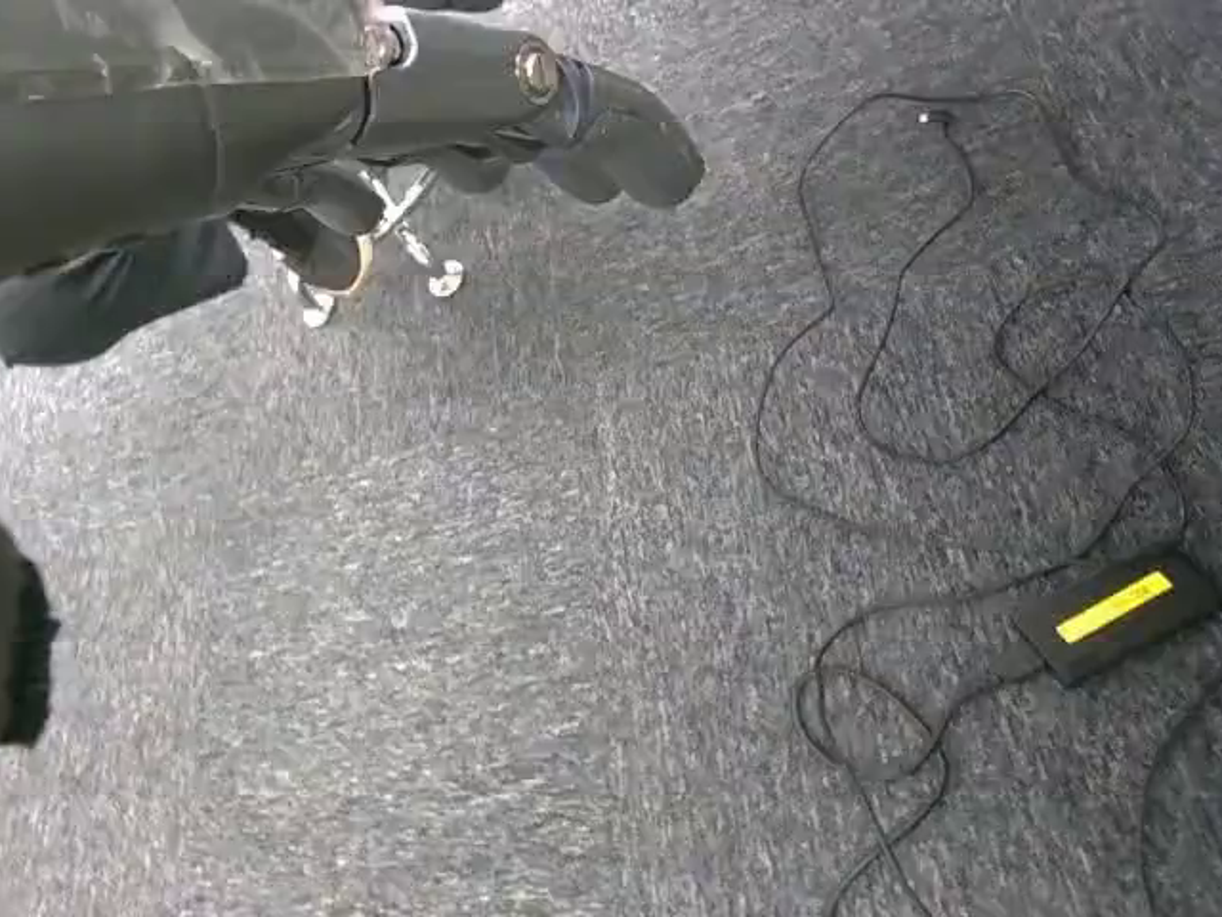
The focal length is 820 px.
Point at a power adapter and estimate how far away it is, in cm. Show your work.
Pixel: (1108, 610)
Opposite edges: (1038, 650), (1200, 569)
Span in pixels = √((1200 − 1038)² + (650 − 569)²) = 181 px
Actual span ≈ 11.5 cm
Depth = focal length × actual span / span in pixels = 820 × 11.5 / 181 = 52.1 cm
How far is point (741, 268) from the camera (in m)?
0.831
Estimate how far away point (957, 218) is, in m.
0.736
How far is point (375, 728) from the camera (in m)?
0.841
